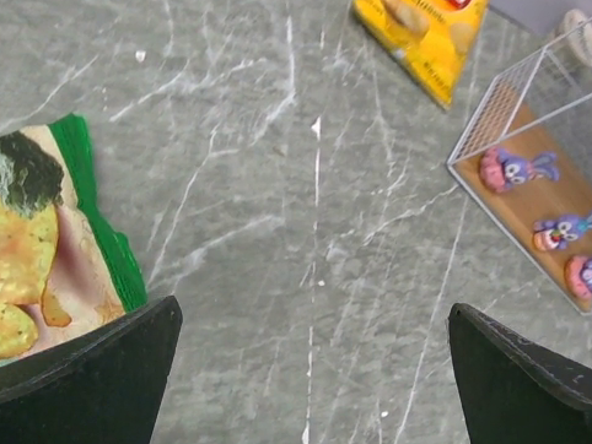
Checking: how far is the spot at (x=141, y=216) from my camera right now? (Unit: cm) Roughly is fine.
Roughly 40 centimeters.
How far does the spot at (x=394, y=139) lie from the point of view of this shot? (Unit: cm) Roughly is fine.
Roughly 55 centimeters.
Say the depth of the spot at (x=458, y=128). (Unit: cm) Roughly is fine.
Roughly 61 centimeters.
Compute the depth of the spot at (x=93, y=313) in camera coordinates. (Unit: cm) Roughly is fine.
Roughly 29 centimeters.
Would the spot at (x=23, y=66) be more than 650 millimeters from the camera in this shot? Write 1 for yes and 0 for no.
0
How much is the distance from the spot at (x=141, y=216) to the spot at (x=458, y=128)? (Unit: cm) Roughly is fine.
Roughly 41 centimeters.
